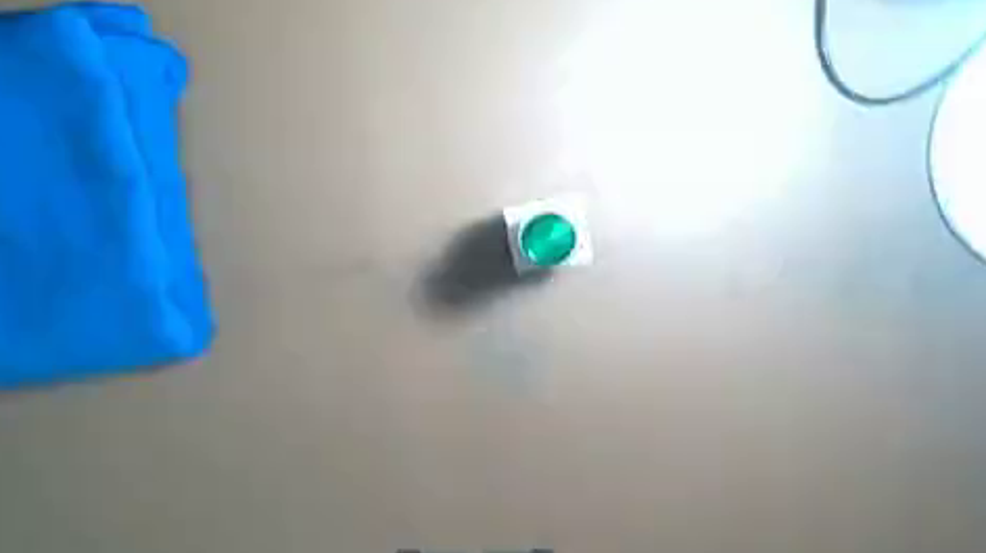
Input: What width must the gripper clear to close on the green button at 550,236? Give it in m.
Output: It's about 0.023 m across.
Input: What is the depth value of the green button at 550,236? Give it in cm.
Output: Depth: 34.2 cm.
